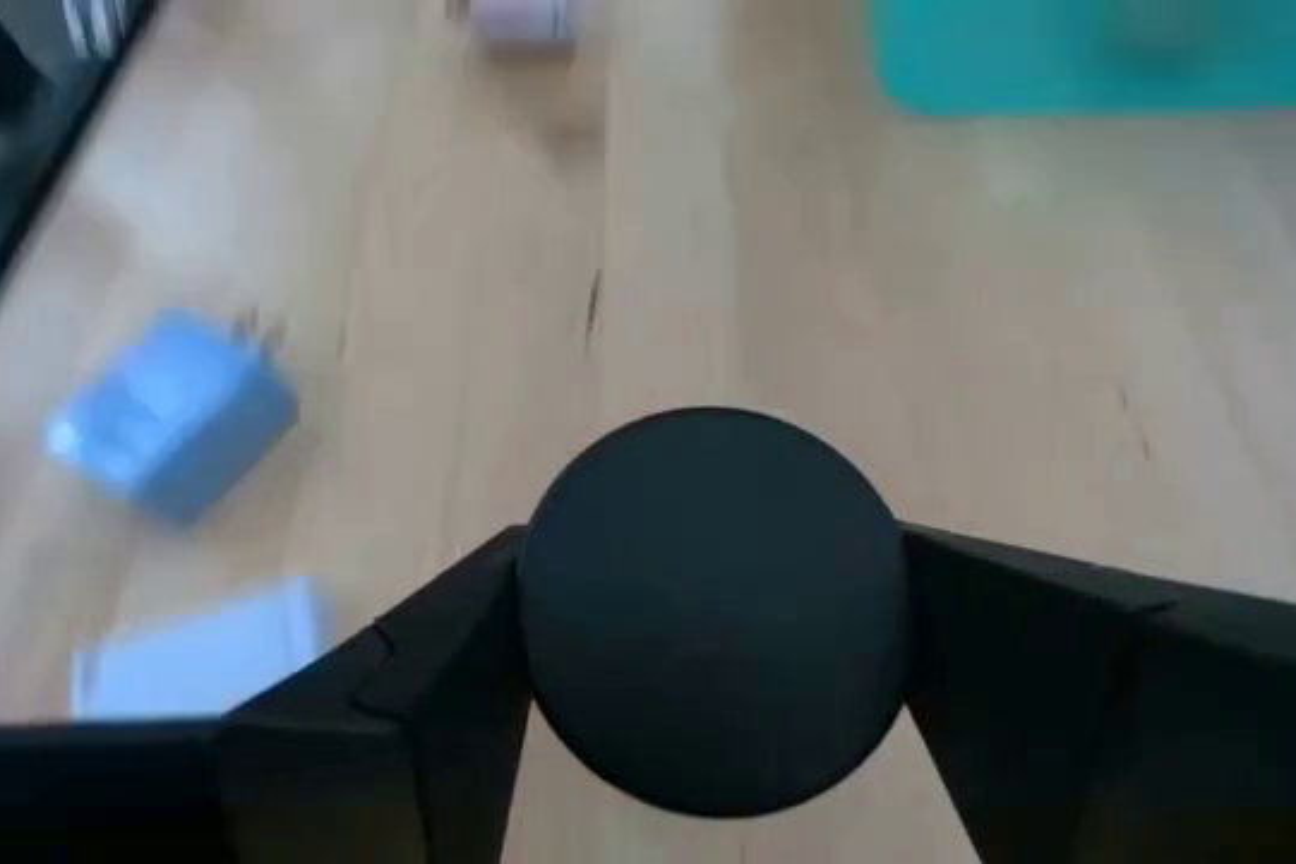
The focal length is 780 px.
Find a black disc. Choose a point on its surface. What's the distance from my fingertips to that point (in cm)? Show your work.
Where the fingertips would meet: at (715, 559), depth ≈ 10.9 cm
Black disc: at (716, 565), depth ≈ 8.6 cm
Ahead = object depth - fingertip depth = 8.6 - 10.9 = -2.3 cm
Right of the fingertips ≈ -0.2 cm
Down from the fingertips ≈ -0.3 cm
Distance = √(ahead² + right² + down²) = √((-2.3)² + (-0.2)² + (-0.3)²) = 2.3 cm
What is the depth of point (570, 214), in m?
0.296
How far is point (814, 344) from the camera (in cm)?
25.5
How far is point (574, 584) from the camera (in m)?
0.085
